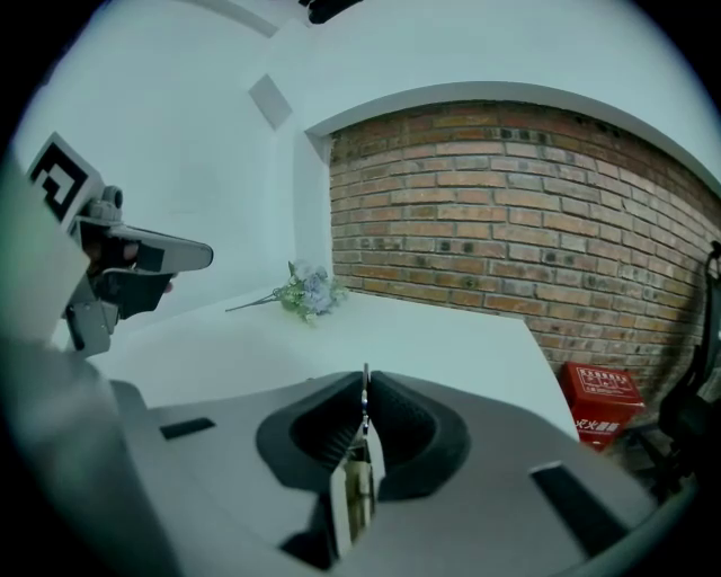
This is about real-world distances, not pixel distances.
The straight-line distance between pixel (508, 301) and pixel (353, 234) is 26.0 in.
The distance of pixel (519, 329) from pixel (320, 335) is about 15.7 in.
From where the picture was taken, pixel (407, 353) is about 9.4 in away.
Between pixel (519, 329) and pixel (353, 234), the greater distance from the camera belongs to pixel (353, 234).
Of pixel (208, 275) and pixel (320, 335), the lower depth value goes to pixel (320, 335).
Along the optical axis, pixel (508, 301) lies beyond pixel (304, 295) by 5.5 in.
